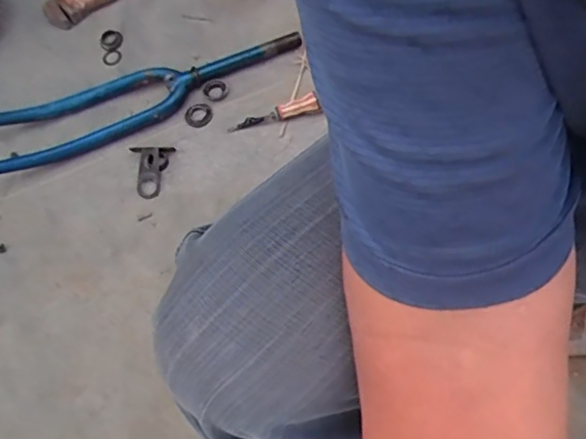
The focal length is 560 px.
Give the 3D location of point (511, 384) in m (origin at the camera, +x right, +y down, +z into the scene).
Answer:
(0.089, 0.068, 0.234)

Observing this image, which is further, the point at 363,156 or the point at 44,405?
the point at 44,405

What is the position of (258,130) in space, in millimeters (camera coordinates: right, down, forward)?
(-55, -139, 878)

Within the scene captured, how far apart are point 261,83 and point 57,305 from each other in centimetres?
45.3

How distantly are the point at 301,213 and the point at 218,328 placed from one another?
0.230 feet

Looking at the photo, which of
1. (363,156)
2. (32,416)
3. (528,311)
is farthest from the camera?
(32,416)

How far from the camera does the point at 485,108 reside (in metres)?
0.173

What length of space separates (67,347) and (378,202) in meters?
0.666

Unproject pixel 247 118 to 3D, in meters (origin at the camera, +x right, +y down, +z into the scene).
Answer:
(-0.071, -0.158, 0.876)

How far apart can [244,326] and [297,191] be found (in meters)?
0.077

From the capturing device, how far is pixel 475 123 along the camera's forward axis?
0.174 m

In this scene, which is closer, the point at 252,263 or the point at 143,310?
the point at 252,263

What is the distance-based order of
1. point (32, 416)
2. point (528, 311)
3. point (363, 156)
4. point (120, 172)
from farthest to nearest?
point (120, 172) → point (32, 416) → point (528, 311) → point (363, 156)

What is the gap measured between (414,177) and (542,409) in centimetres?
12.4

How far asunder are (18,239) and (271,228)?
652 millimetres

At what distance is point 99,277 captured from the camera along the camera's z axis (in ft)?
2.598

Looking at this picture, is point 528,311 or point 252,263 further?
point 252,263

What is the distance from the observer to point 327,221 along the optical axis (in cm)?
27.7

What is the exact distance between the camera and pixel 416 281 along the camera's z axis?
21.7 centimetres

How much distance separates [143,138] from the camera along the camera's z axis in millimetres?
870

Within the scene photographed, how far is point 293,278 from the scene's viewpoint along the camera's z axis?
26.4cm

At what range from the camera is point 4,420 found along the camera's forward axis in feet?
2.309

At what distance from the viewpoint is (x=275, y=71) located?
0.895 metres
